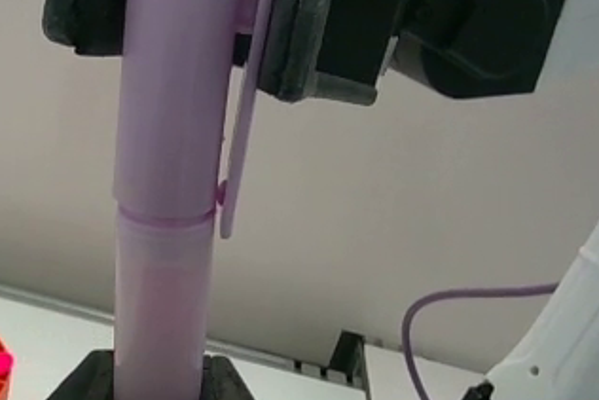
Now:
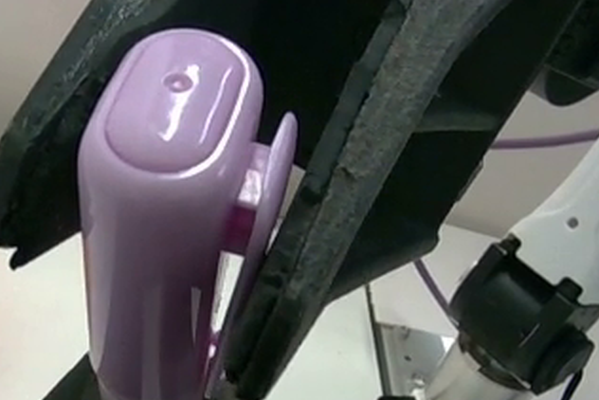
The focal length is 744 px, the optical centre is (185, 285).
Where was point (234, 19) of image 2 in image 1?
moved
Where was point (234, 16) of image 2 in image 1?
moved
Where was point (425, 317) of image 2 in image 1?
out of view
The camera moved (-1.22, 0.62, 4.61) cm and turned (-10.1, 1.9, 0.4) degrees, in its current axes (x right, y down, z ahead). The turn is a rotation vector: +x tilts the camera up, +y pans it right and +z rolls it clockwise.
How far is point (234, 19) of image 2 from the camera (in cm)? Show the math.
Match in image 1: it moved, so can't triangulate
Estimated depth ≈ 11.1 cm
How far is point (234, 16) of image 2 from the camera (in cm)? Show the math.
Match in image 1: it moved, so can't triangulate
Estimated depth ≈ 11.0 cm
